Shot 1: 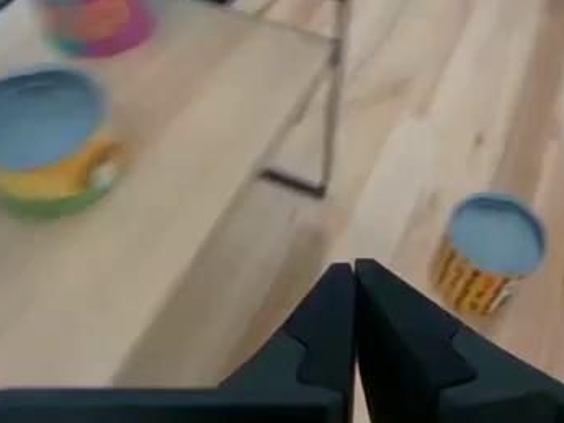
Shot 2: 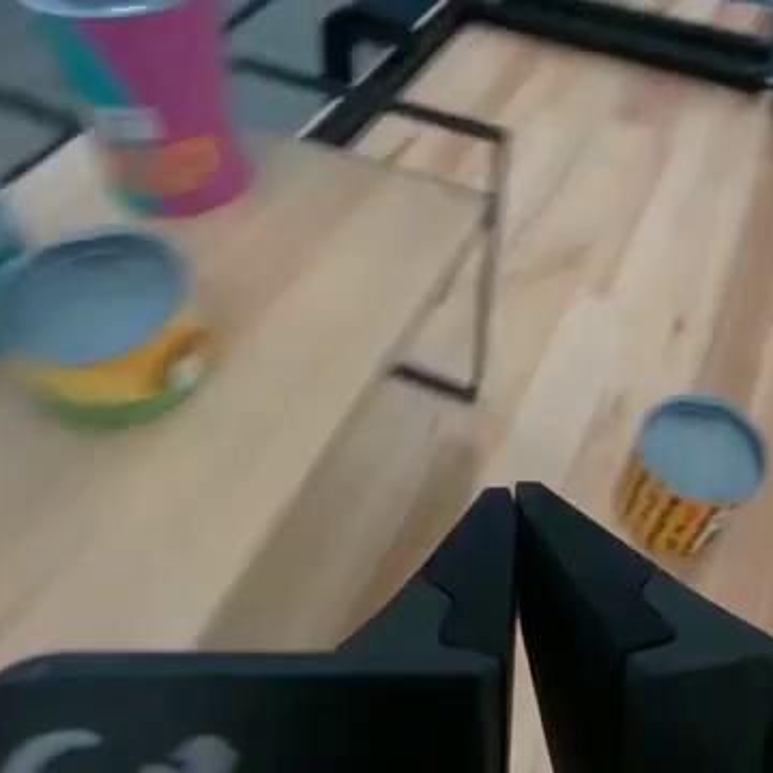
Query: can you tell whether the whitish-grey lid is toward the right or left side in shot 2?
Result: right
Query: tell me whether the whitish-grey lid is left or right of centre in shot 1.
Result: right
